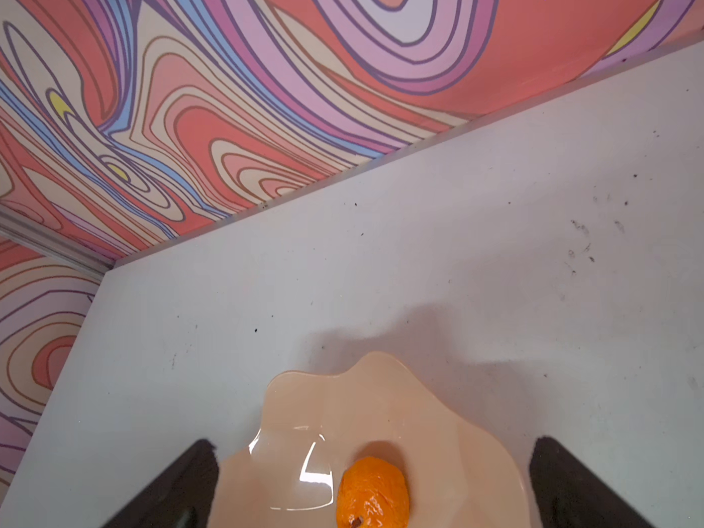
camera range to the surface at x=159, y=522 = 3 in
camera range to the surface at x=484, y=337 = 11 in
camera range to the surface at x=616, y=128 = 12 in
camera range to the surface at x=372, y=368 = 10 in
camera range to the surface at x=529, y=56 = 14 in
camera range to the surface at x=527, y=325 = 10 in
